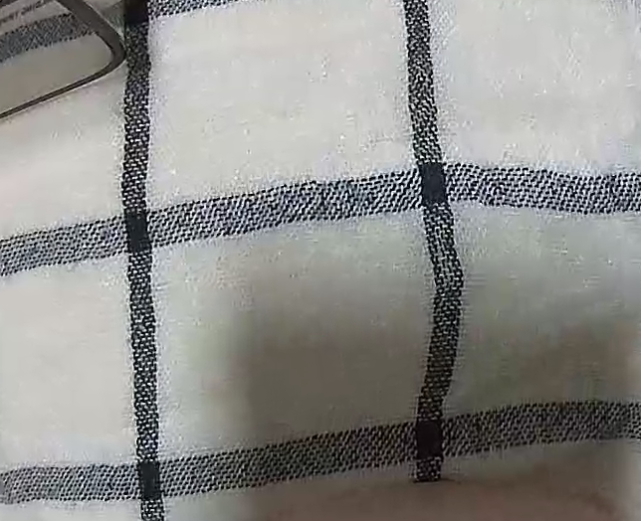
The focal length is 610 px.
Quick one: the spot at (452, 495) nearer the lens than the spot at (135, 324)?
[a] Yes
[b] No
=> a
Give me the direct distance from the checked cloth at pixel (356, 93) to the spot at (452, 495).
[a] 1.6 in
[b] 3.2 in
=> b
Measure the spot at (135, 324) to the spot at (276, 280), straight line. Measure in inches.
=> 1.2 in
